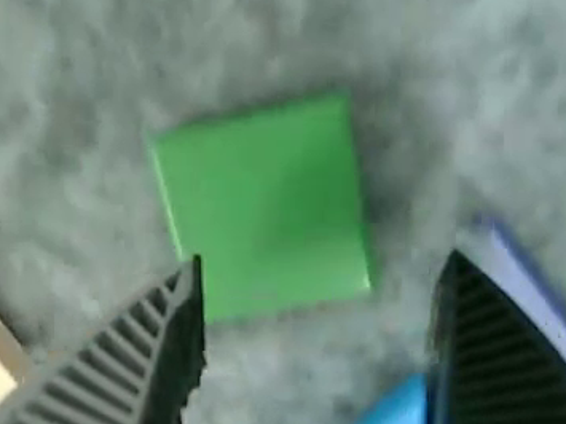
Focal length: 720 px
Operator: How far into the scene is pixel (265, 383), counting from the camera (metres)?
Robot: Approximately 0.147 metres
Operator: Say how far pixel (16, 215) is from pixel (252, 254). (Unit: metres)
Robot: Approximately 0.047 metres
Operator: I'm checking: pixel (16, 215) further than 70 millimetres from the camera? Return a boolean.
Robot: True
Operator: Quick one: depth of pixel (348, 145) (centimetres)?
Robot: Approximately 12.5 centimetres
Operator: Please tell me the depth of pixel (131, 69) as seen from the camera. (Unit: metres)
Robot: Approximately 0.130 metres
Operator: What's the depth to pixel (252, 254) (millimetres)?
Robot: Approximately 132 millimetres
